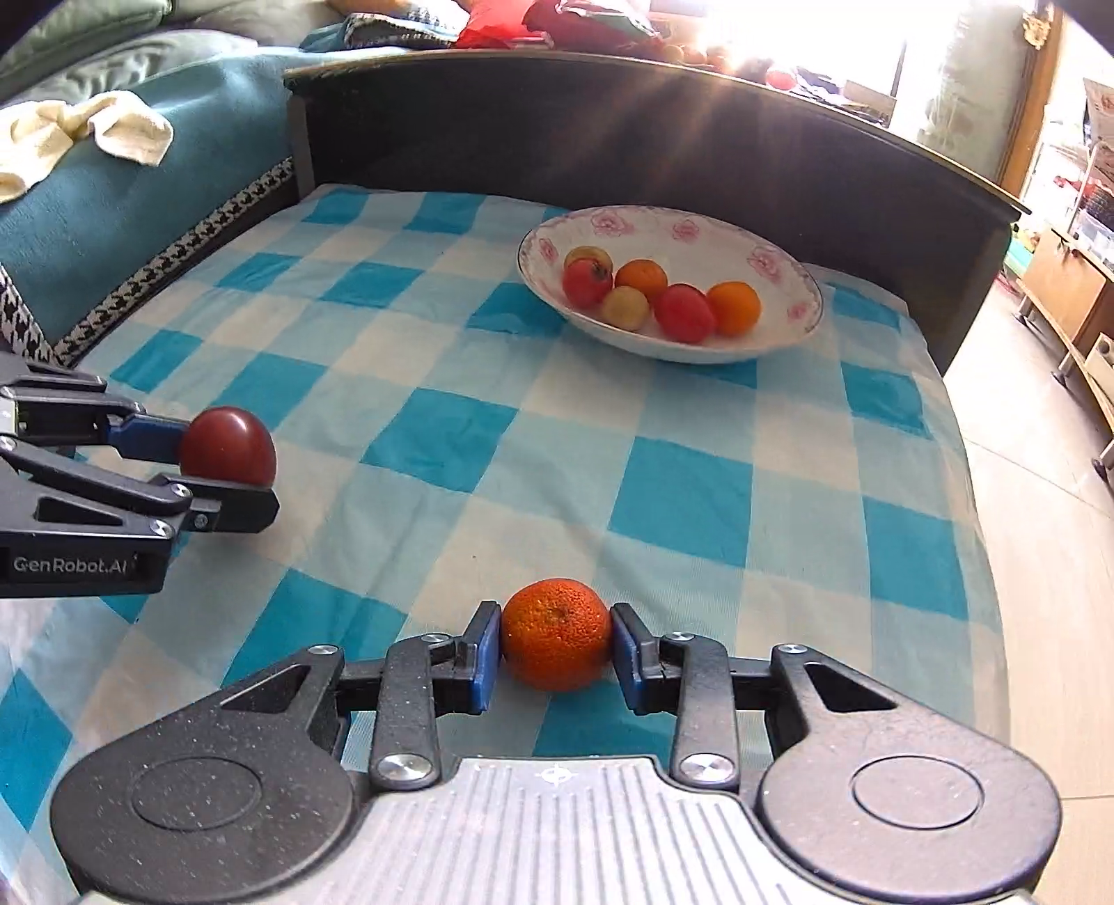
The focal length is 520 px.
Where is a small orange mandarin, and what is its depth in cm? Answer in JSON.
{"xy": [558, 644], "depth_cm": 12.1}
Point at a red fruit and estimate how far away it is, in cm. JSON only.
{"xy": [227, 446], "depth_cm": 15.5}
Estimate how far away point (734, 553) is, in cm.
18.6
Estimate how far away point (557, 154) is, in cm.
33.0
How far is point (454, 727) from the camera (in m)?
0.144
